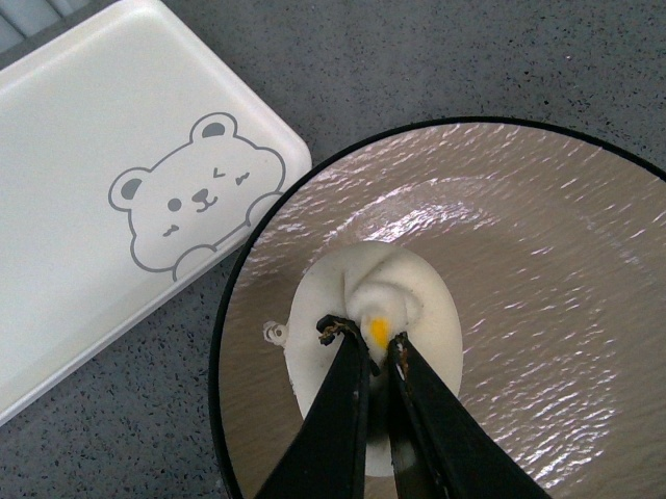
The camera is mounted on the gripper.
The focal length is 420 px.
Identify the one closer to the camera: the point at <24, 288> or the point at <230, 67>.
Closer: the point at <24, 288>

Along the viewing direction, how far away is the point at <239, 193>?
The point at <239, 193> sits about 26.0 centimeters away.

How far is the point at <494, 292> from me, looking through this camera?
Depth: 19.0 centimeters.

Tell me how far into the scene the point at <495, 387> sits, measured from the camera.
Roughly 17.1 centimeters from the viewpoint.

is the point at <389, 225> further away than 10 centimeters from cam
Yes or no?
yes

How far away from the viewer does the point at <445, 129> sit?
Looks like 19.6 centimeters.

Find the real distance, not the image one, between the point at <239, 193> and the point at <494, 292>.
Close to 16.0 centimeters.

